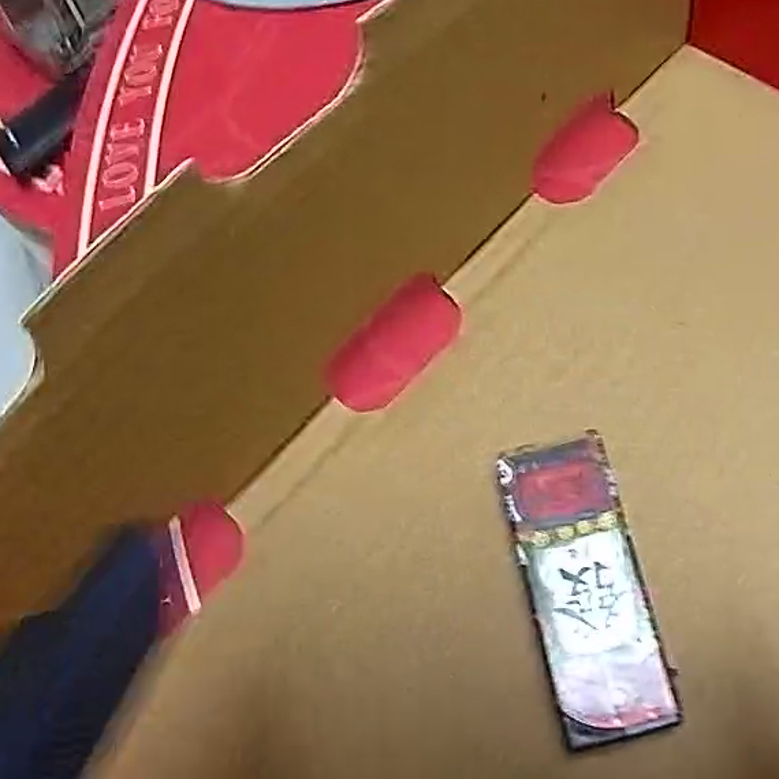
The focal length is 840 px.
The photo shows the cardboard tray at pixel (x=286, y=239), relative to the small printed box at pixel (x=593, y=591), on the left.
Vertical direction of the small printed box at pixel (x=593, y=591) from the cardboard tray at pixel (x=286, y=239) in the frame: down
